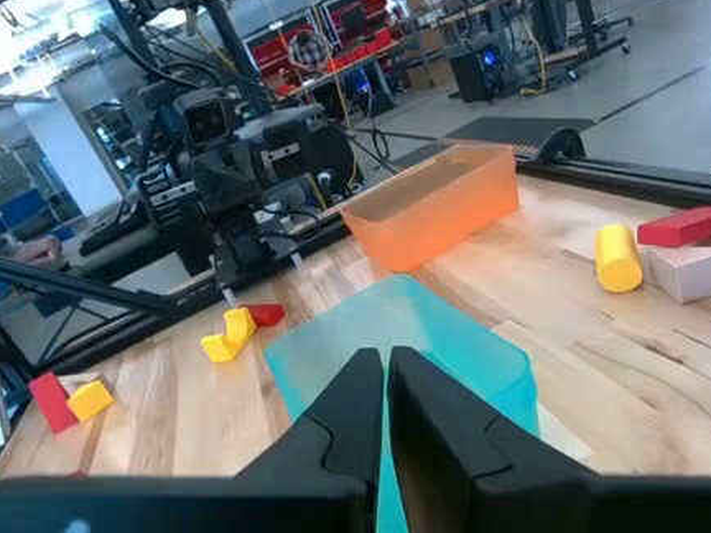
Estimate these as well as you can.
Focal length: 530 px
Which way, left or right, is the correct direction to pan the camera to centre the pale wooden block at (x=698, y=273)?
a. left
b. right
b.
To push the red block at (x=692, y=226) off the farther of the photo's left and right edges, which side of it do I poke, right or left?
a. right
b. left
a.
